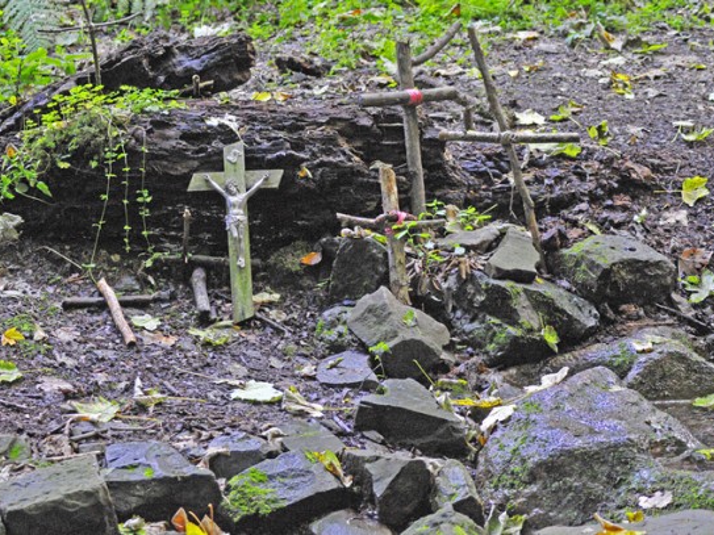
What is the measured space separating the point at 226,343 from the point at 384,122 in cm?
215

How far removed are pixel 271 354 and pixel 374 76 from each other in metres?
4.30

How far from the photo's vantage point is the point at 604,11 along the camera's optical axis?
10.9m

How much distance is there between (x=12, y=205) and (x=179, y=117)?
1344 mm

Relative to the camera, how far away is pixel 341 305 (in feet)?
20.6

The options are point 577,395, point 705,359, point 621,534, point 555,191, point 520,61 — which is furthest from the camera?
point 520,61

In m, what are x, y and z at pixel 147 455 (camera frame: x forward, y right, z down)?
(3.92, -0.88, 0.80)

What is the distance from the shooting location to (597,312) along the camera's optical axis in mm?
6105

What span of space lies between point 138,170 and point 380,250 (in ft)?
5.95

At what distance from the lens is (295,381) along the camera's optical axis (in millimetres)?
5446

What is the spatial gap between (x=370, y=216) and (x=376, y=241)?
1.68ft

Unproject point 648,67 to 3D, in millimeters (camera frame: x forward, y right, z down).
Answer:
(9758, 3112, -2131)

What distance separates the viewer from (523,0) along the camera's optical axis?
451 inches

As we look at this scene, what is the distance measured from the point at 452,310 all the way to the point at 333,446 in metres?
2.00

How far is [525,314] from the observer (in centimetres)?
580

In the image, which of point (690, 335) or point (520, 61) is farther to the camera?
point (520, 61)

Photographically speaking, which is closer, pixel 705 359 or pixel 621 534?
pixel 621 534

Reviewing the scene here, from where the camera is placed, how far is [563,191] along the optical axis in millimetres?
7226

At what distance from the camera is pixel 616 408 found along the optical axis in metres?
4.60

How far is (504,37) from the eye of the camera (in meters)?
10.6

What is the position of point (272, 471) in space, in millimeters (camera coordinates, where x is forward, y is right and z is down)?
(3987, -363, 880)

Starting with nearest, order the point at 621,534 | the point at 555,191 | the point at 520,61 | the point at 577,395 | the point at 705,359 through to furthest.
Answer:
the point at 621,534, the point at 577,395, the point at 705,359, the point at 555,191, the point at 520,61

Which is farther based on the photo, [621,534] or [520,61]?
[520,61]
